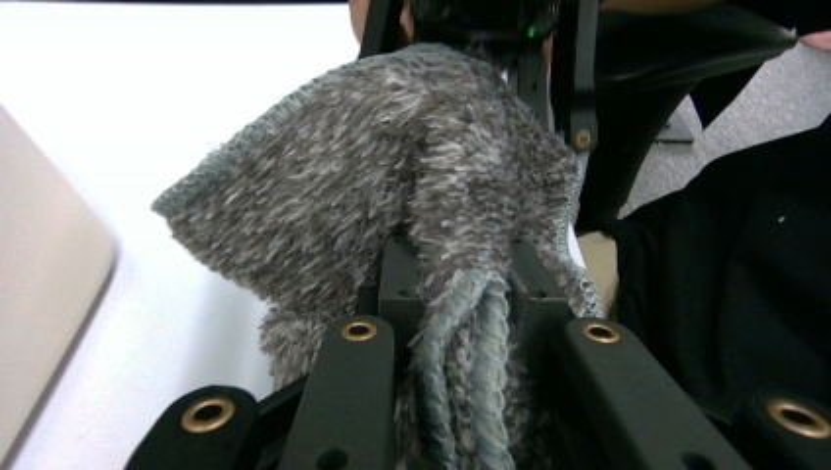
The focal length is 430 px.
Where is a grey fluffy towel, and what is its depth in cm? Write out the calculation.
Pixel: (404, 143)
Edges: (302, 89), (543, 439)
Span in the image = sqrt((543 - 302)^2 + (439 - 89)^2) = 425 px
Actual span: about 9.1 cm
Depth = focal length * actual span / span in the image = 430 * 9.1 / 425 = 9.2 cm
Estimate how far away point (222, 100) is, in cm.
34.0
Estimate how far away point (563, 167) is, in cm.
10.7
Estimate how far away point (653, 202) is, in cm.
47.7
